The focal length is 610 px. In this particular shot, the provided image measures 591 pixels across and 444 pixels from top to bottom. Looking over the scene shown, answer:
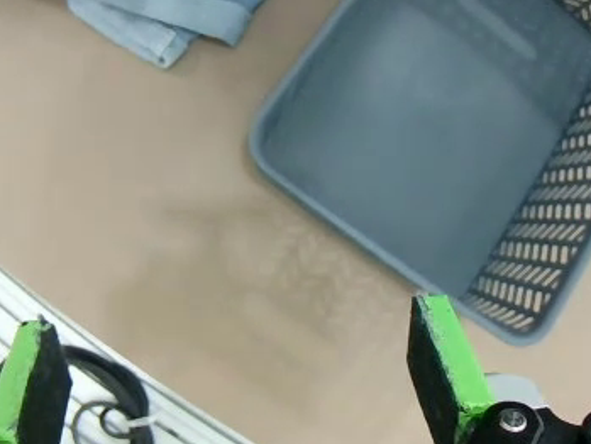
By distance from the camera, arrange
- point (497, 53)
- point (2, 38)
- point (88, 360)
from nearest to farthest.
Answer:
1. point (2, 38)
2. point (497, 53)
3. point (88, 360)

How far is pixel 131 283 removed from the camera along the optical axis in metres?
0.448

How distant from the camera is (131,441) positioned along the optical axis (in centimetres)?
57.2

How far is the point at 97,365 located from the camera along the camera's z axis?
0.569 metres

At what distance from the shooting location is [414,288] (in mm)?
476

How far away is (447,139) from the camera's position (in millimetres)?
476

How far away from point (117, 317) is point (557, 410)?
377 mm

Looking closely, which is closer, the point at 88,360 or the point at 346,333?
the point at 346,333

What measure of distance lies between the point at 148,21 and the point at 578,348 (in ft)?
1.471

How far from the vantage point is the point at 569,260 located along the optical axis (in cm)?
37.3

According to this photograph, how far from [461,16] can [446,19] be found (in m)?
0.015

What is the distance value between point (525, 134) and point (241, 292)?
0.869 feet

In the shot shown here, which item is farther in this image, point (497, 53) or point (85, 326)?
point (497, 53)

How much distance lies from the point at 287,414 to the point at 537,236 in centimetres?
23.3

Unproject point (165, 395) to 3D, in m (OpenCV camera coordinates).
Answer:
(-0.131, 0.173, 0.587)

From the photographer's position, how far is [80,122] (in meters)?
0.443

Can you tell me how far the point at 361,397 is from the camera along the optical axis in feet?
1.543

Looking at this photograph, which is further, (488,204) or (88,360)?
(88,360)

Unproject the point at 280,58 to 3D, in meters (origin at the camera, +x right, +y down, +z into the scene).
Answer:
(-0.013, -0.125, 0.462)

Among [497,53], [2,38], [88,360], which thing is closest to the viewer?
[2,38]

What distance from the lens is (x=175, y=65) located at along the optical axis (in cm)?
45.2

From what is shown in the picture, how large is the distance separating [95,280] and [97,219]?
45 millimetres

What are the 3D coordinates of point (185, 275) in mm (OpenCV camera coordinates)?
(-82, 40, 454)
